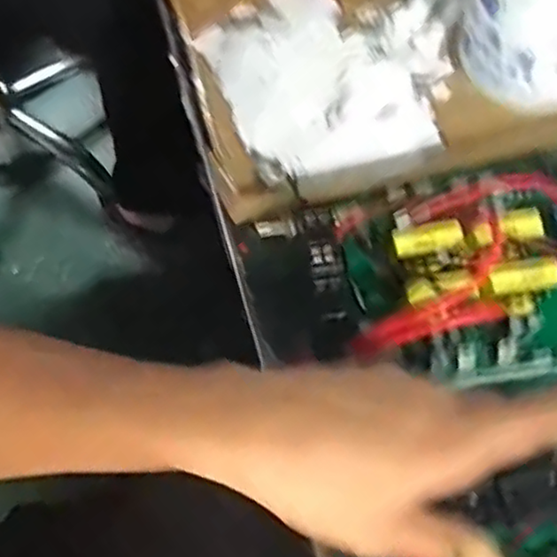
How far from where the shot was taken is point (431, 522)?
275 mm

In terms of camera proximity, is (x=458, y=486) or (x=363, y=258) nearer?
(x=458, y=486)

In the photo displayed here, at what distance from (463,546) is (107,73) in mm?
1129

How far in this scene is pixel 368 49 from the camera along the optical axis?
50.4cm

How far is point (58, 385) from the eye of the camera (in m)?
0.289

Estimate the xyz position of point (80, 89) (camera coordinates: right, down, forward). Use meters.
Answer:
(-0.380, -0.360, 1.328)

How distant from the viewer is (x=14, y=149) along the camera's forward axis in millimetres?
1304

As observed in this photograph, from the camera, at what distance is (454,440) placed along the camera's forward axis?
0.876ft

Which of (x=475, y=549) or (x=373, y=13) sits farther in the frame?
(x=373, y=13)

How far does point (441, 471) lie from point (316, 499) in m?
0.052

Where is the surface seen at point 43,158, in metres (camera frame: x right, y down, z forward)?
(-0.440, -0.222, 1.294)

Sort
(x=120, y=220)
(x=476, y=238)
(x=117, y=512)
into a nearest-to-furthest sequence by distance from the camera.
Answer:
(x=476, y=238) → (x=117, y=512) → (x=120, y=220)

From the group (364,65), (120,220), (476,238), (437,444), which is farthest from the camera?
(120,220)

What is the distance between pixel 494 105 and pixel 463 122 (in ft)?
0.079

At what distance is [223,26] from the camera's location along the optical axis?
20.52 inches

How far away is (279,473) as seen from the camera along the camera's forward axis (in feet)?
0.844

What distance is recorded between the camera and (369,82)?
1.605ft

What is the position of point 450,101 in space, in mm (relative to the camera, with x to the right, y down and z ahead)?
(121, -124, 483)

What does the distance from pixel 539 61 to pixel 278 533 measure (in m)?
0.419

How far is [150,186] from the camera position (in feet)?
4.027

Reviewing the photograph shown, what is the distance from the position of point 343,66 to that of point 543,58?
136 millimetres

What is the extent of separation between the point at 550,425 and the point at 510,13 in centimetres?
25.8

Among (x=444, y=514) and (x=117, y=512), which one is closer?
(x=444, y=514)
